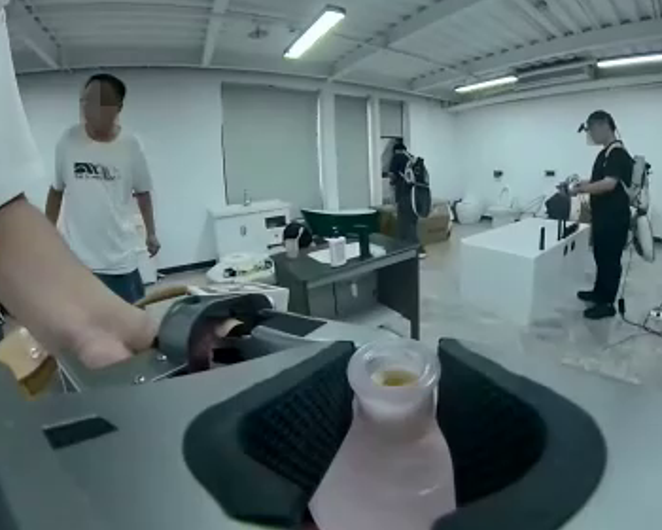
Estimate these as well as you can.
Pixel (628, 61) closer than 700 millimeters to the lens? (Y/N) N.
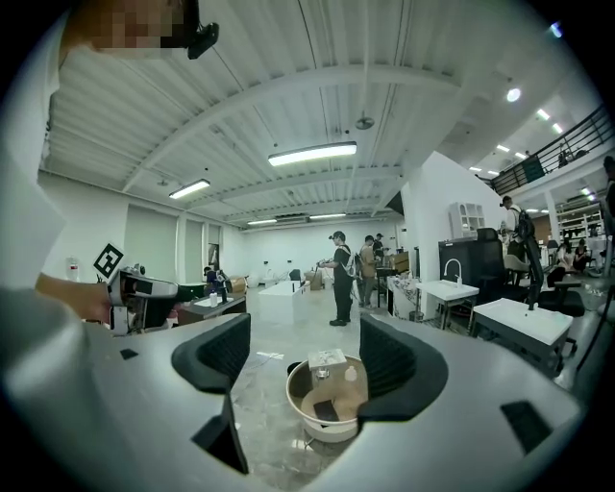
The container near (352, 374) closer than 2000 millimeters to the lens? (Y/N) Y.
